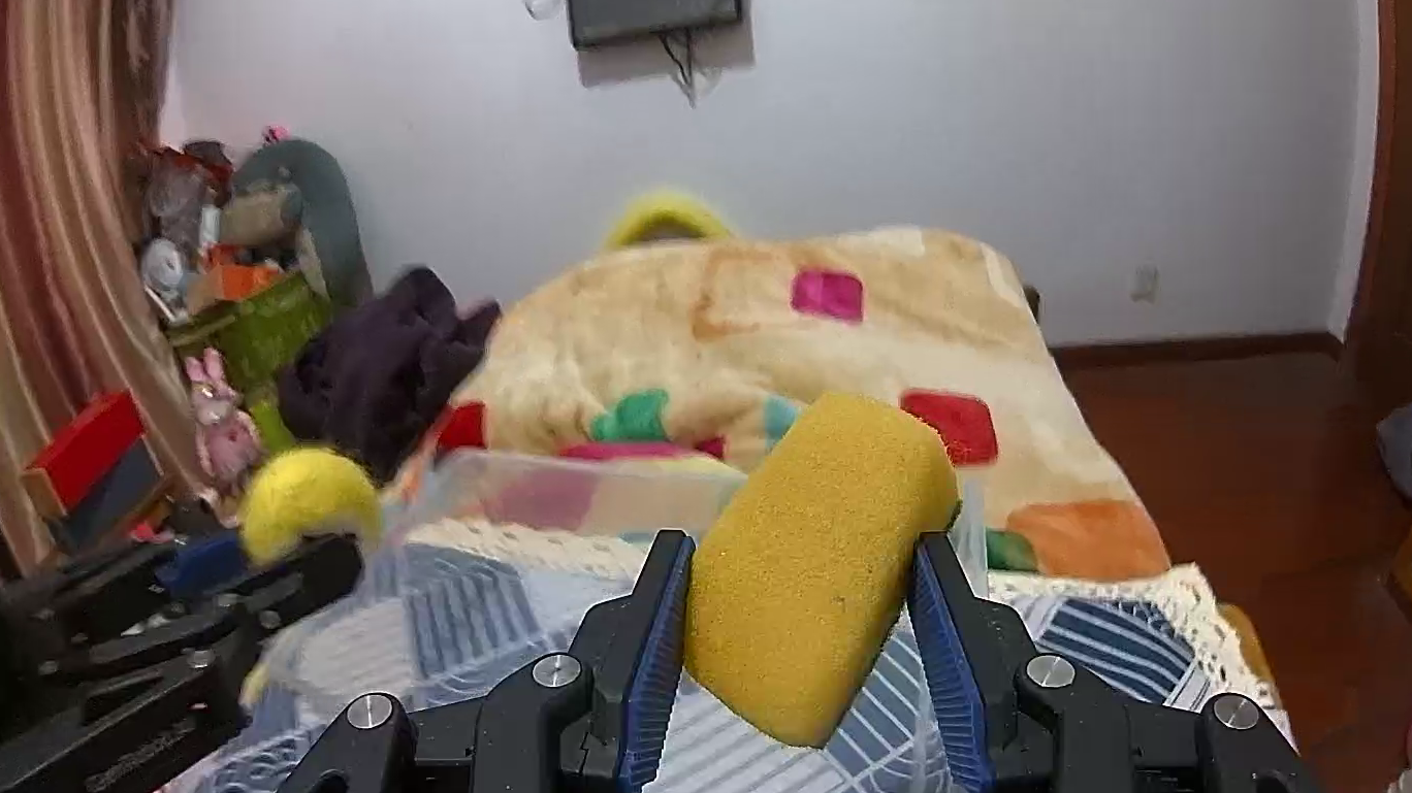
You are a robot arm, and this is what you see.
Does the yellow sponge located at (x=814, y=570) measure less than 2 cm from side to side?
no

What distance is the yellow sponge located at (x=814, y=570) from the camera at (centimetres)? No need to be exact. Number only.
10

